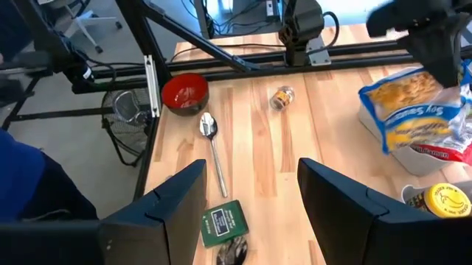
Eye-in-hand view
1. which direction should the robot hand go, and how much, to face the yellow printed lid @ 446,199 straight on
27.4 centimeters right and 14.4 centimeters down.
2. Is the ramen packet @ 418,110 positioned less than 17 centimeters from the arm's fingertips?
No.
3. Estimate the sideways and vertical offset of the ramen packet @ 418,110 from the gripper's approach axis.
29.4 centimeters right and 5.2 centimeters down.
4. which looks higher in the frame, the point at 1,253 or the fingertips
The fingertips.
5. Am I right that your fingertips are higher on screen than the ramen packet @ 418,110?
No.
